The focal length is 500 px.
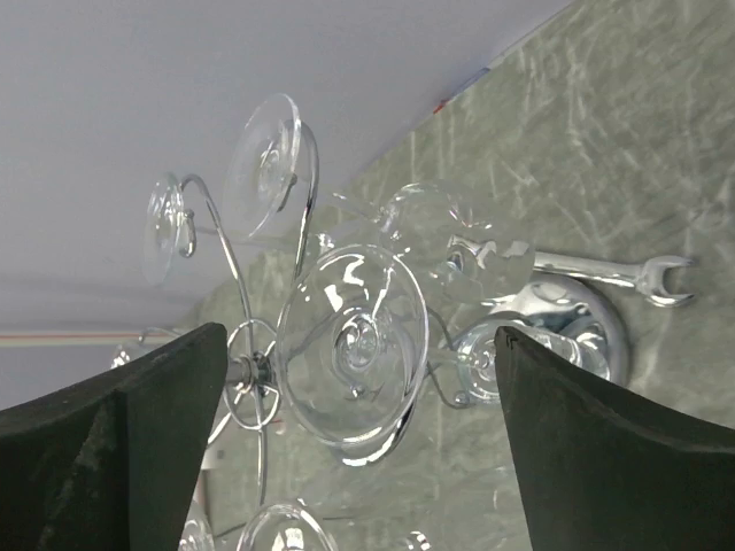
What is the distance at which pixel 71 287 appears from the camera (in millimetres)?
891

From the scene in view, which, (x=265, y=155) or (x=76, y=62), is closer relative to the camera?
(x=265, y=155)

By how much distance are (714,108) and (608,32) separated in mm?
126

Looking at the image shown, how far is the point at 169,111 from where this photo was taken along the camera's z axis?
1.742 ft

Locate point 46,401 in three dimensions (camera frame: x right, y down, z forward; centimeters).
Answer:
(-5.8, 2.3, 9.0)

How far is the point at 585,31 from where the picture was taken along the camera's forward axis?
471 mm

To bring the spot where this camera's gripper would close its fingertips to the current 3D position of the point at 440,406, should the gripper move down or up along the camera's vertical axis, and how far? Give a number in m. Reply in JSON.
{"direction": "down", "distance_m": 0.132}

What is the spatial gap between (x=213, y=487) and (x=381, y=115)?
755mm

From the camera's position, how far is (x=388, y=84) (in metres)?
0.56

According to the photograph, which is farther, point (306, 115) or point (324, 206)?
point (324, 206)

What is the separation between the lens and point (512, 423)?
12.9 centimetres

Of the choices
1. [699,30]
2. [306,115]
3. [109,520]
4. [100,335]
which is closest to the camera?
[109,520]

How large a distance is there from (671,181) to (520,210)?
0.14 m

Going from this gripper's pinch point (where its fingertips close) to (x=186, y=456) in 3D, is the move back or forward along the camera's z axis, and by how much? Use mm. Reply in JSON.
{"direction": "back", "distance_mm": 29}

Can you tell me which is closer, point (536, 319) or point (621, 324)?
point (621, 324)

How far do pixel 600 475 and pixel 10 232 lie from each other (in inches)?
32.08

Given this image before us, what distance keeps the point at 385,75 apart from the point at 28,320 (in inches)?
33.96

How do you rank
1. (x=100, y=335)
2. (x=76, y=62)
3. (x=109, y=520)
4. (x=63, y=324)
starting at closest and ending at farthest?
1. (x=109, y=520)
2. (x=76, y=62)
3. (x=100, y=335)
4. (x=63, y=324)

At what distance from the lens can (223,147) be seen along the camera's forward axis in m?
0.60

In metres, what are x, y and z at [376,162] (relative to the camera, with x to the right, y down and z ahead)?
(0.012, -0.154, 0.677)

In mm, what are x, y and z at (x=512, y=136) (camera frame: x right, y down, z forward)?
(154, -148, 523)

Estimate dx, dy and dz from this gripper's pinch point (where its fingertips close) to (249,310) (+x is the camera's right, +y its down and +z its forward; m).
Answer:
(-0.199, 0.042, 0.709)

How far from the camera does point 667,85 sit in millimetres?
414

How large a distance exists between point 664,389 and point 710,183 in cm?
17.0

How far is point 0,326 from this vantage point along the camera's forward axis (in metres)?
0.97

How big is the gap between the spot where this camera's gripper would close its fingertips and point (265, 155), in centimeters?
10.9

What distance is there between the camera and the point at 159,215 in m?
0.30
